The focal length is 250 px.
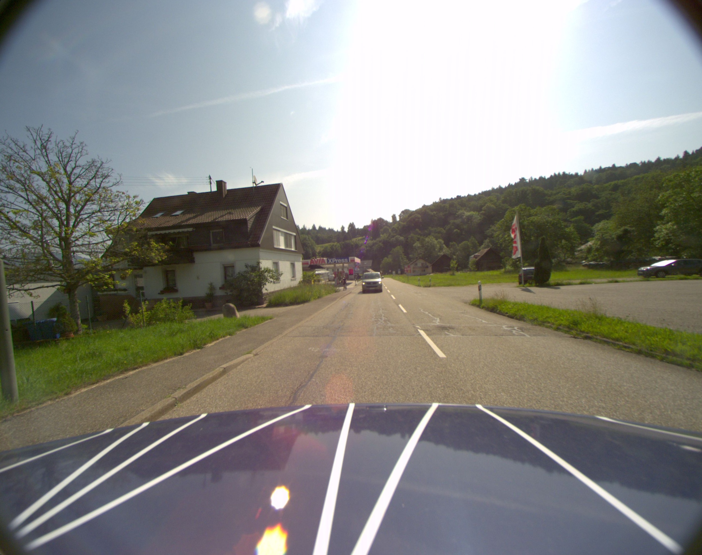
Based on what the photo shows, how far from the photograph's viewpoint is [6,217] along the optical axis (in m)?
8.18

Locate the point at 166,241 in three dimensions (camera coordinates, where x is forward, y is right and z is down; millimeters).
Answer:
(20264, -15320, -3204)

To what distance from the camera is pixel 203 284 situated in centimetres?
1905

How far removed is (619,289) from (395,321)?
13.5 metres

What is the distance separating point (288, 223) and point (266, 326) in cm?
1616

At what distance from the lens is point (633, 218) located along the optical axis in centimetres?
3892

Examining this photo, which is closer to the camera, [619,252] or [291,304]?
[291,304]

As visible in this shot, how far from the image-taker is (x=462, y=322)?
881 centimetres

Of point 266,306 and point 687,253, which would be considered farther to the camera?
point 687,253

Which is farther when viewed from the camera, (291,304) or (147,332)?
(291,304)

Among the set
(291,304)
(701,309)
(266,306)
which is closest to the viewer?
(701,309)

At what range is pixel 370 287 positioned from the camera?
23.7m

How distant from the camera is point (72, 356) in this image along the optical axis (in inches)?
263

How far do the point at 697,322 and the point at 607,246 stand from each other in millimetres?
44369

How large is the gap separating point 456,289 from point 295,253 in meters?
16.1

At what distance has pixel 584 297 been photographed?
11748 millimetres

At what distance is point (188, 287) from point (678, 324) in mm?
24791

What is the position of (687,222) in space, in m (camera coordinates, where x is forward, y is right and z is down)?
(30.49, 41.41, -7.20)

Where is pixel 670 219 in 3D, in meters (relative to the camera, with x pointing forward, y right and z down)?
(36.53, 47.16, -8.92)

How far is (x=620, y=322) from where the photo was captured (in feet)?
22.9

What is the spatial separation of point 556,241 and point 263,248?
2758 inches

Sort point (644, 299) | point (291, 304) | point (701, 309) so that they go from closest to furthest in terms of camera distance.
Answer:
point (701, 309), point (644, 299), point (291, 304)

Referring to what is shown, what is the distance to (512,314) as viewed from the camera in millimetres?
9167
